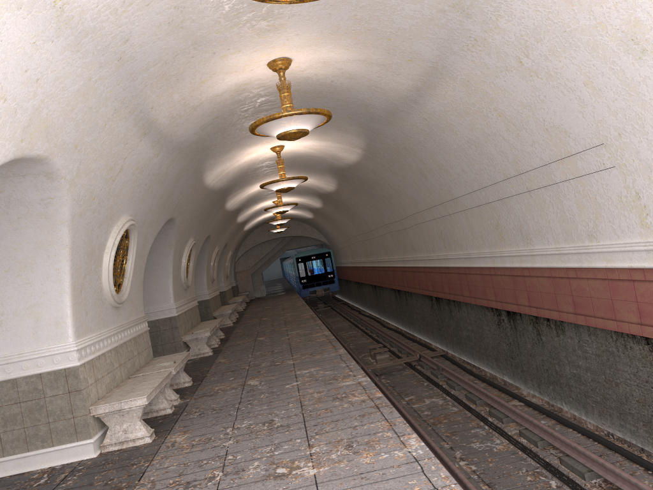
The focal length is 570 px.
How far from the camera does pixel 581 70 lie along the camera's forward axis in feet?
15.9

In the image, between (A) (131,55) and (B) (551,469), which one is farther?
(B) (551,469)

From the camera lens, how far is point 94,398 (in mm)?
6251

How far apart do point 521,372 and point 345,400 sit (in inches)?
149

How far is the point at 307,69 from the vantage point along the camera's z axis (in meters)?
7.19

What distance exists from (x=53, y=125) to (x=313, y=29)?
9.26 ft

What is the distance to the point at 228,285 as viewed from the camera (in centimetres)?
2583

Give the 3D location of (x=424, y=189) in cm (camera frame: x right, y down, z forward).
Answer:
(185, -105, 1067)

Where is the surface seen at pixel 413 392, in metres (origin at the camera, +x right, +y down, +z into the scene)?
(1.61, 2.72, 10.46)

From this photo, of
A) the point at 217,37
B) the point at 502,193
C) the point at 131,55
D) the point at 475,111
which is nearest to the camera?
the point at 131,55

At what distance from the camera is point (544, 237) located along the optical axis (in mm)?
7046

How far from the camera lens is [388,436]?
487 centimetres

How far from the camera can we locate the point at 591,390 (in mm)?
6825

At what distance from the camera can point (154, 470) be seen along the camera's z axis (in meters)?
5.13

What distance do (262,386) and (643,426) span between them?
15.3 feet

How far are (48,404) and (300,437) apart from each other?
9.01 feet

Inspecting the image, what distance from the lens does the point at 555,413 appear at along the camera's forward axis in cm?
762

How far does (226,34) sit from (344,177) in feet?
29.6

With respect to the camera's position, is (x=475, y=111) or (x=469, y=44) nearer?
(x=469, y=44)

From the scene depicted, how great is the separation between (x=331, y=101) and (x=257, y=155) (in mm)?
3706

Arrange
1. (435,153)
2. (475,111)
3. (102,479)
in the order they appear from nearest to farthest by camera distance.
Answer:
(102,479) < (475,111) < (435,153)

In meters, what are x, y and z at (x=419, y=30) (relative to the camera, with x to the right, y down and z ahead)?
(0.94, -2.17, 5.71)

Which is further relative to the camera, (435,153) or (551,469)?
(435,153)
